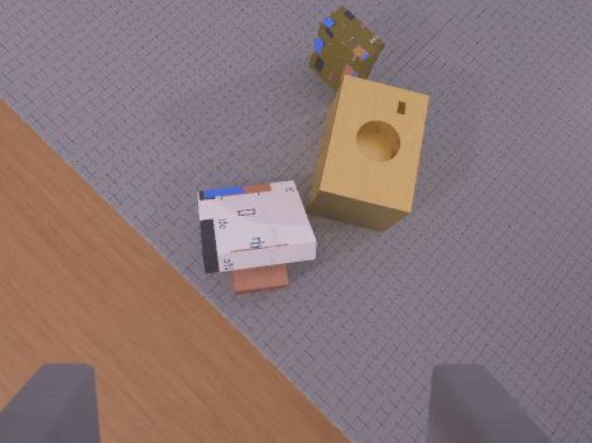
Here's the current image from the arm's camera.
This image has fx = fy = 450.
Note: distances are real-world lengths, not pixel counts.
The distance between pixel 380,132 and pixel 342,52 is 3.1 inches.
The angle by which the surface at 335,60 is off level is 90°.
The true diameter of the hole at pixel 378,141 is 1.4 inches.
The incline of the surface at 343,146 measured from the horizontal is 0°.
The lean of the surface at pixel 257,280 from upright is 89°.
